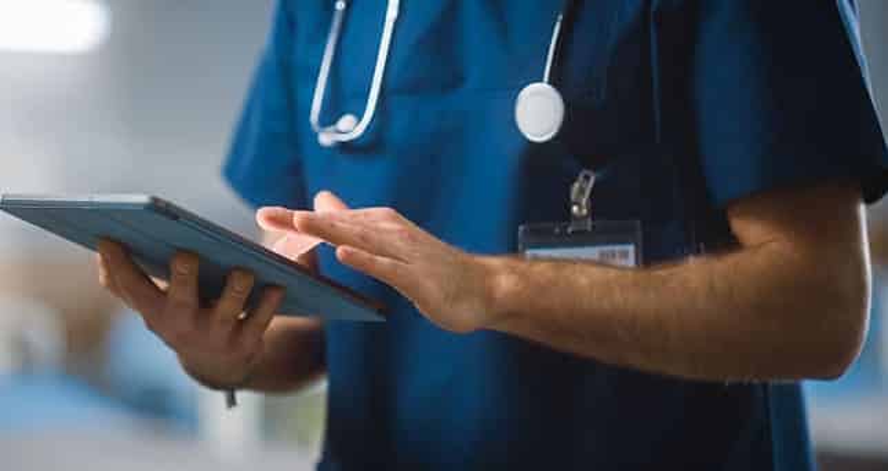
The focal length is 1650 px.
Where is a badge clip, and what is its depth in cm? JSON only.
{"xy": [582, 201], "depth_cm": 129.6}
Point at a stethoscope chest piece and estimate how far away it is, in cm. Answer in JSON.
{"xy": [539, 112], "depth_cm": 129.1}
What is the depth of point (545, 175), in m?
1.315
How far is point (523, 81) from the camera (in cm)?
131.7
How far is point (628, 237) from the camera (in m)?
1.305
